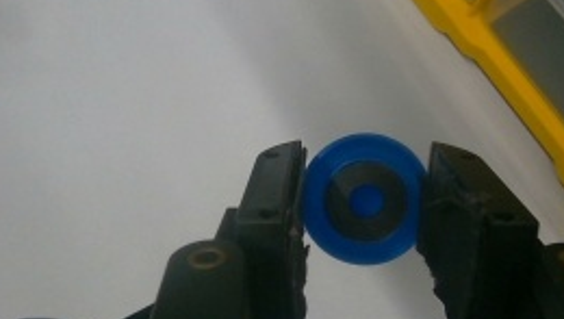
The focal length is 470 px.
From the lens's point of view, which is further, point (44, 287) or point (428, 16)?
point (428, 16)

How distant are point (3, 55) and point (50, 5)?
0.146ft

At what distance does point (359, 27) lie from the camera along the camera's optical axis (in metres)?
0.307

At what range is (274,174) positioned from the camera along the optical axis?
3.36 inches

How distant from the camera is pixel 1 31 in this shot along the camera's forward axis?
32.1 cm

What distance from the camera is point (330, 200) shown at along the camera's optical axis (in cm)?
8.7

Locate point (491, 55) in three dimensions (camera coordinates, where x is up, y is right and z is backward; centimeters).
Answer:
(6.2, 12.5, -27.1)

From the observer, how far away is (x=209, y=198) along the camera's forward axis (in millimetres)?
283

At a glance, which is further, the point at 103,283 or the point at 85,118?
the point at 85,118

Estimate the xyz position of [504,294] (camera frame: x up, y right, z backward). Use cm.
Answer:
(-2.1, 3.4, -7.0)

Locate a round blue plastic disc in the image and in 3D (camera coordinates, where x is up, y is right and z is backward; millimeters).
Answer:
[363,198], at (-7, 15, -86)

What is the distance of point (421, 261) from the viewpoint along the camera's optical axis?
26.5cm

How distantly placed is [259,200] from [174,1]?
10.82 inches

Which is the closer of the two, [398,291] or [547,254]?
[547,254]

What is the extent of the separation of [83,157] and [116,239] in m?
0.055

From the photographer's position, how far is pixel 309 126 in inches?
11.46

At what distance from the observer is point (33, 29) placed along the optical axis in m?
0.320
